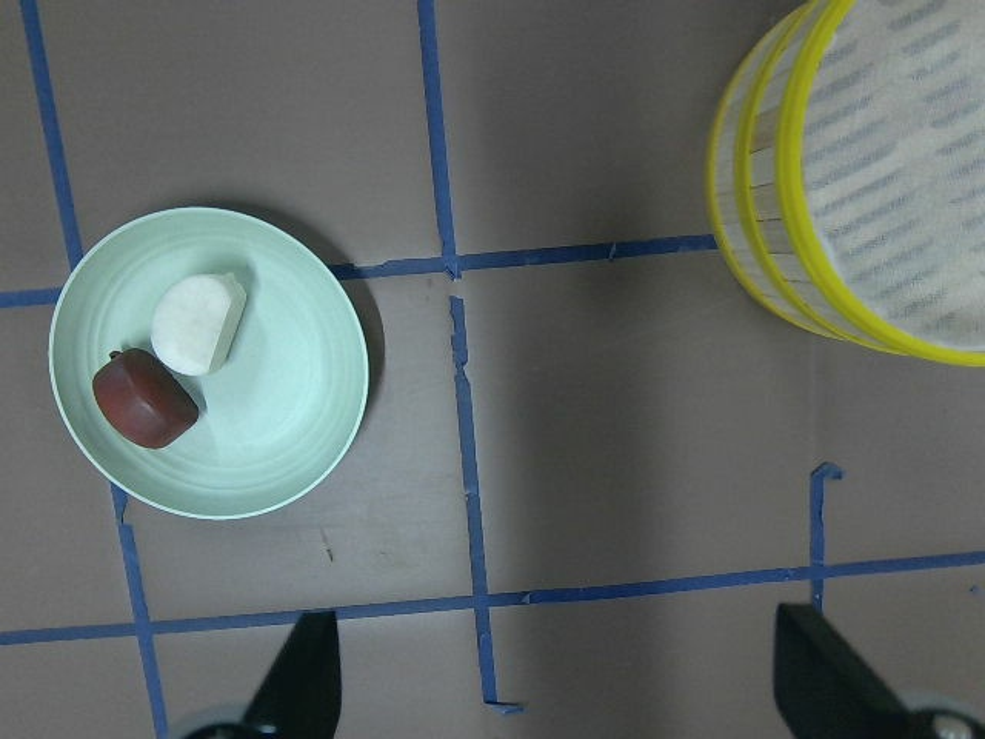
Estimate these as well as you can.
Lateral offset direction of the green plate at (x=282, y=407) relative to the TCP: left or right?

Left.

